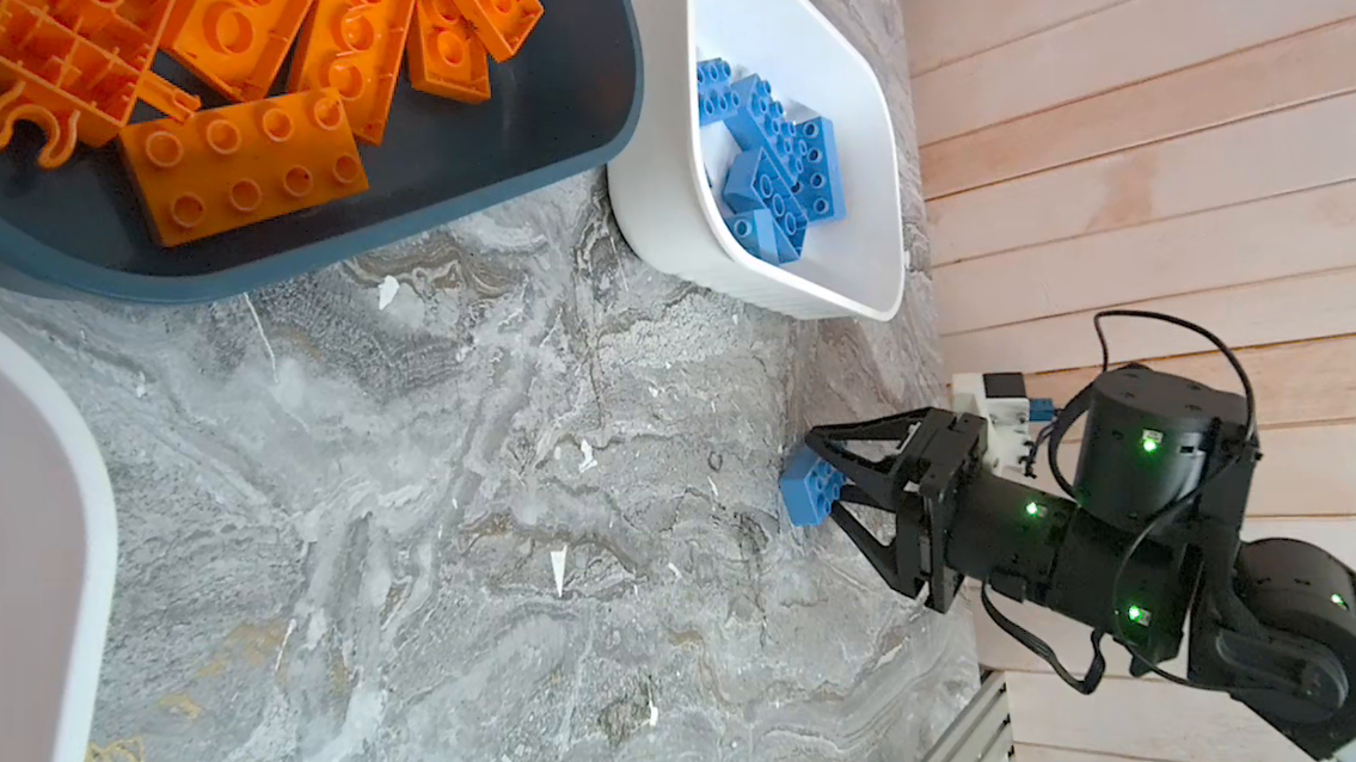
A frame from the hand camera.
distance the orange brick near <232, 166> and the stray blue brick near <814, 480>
37.3 centimetres
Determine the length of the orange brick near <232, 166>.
6.2 centimetres
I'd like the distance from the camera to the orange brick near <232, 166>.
23.9 centimetres
